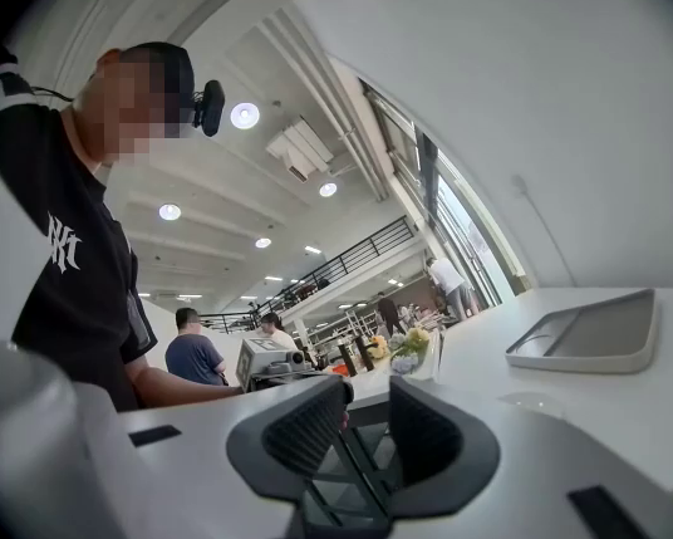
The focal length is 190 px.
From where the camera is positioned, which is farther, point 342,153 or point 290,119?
point 342,153

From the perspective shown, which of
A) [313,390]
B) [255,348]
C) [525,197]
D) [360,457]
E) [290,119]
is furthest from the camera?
[290,119]

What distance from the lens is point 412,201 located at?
4.572 m

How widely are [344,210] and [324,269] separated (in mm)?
1953

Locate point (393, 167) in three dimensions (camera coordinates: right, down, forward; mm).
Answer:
(1449, -2722, 4575)

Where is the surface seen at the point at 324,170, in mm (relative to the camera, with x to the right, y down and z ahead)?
(-336, -2492, 4531)

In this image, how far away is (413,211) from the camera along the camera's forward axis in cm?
451.5

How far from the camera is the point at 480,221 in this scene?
73.91 inches

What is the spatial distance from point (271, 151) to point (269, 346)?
14.808 feet

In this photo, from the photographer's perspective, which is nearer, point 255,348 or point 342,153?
point 255,348

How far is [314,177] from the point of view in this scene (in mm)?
4842

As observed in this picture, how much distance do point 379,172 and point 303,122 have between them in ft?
7.453

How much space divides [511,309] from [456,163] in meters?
1.018

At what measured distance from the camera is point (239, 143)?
345.4 centimetres

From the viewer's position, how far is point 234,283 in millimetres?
6361

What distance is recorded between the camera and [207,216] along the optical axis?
4585 mm

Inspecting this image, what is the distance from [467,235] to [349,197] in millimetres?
3848

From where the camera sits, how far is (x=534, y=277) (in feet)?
2.536

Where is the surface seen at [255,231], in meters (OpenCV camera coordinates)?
(-2.518, -1.177, 5.727)

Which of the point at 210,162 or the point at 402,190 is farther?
the point at 402,190

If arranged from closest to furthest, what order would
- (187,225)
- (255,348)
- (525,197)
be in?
(255,348) < (525,197) < (187,225)

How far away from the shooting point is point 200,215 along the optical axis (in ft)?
14.471

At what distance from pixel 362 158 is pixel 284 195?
2.286 m
